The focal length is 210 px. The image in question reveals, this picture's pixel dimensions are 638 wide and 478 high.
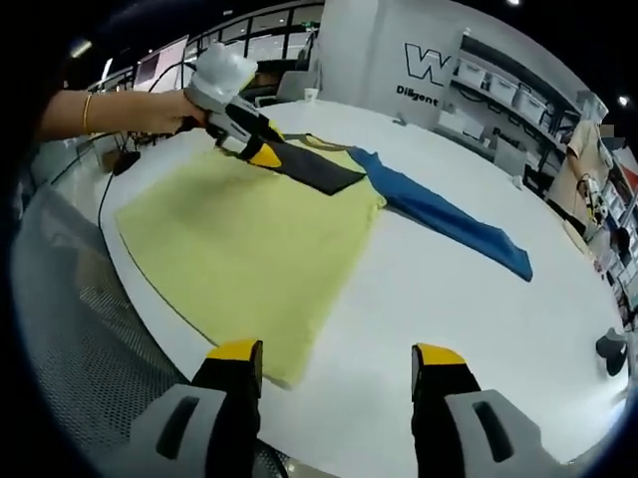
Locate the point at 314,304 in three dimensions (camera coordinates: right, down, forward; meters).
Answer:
(-0.014, 0.047, 0.177)

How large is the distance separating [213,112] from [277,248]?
191 mm

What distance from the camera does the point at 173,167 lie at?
0.318 m

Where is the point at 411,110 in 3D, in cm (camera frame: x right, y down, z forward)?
(99.8, -173.2, 205.9)

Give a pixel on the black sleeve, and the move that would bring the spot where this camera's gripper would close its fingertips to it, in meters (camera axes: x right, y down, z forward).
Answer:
(319, 171), offset (-0.030, -0.182, 0.200)

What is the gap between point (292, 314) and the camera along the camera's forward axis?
0.168 m

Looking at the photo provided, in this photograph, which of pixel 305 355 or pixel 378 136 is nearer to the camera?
pixel 305 355

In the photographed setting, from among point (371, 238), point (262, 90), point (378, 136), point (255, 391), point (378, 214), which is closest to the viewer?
point (255, 391)

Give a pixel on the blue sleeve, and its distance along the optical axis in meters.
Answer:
(448, 219), 0.291 meters

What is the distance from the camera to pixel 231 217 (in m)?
0.235

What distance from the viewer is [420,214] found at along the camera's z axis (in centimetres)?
28.6

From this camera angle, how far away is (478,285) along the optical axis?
0.707 ft

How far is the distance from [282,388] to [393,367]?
0.087 metres

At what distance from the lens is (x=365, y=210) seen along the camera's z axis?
10.88 inches

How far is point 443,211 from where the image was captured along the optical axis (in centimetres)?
29.4

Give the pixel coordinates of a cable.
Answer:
[105, 198]

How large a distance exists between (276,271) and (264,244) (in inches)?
1.48

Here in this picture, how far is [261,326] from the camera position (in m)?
0.156

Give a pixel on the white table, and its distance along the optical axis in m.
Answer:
(469, 299), 0.200 m

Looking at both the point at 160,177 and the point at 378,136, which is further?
the point at 378,136

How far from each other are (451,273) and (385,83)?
9.140 feet
